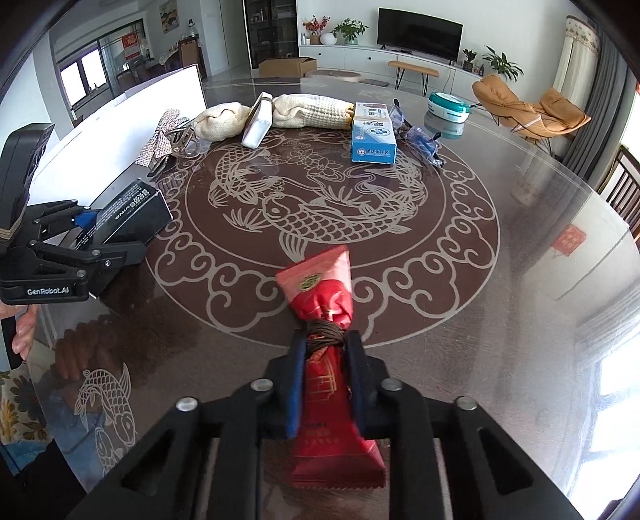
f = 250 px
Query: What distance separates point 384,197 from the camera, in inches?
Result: Around 7.7 in
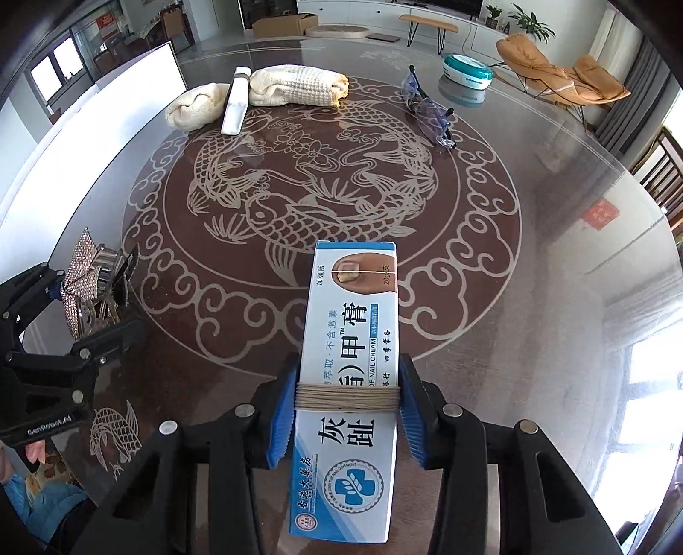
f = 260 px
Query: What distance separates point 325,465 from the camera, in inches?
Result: Around 3.5 in
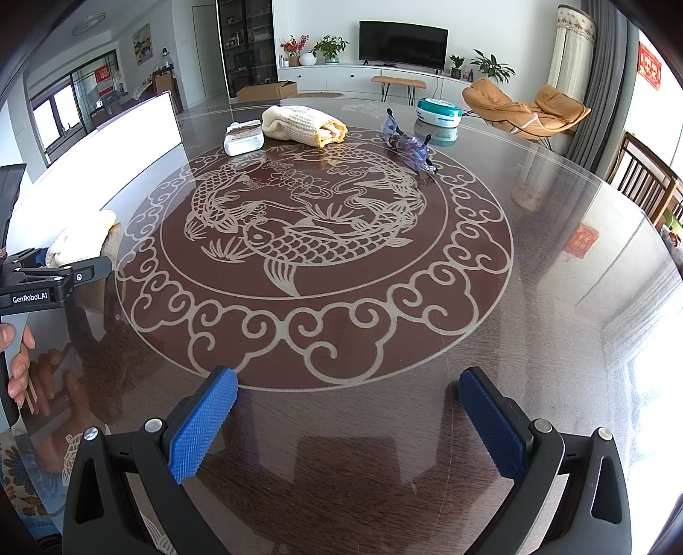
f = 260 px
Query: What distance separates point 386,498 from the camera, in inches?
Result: Around 3.2 in
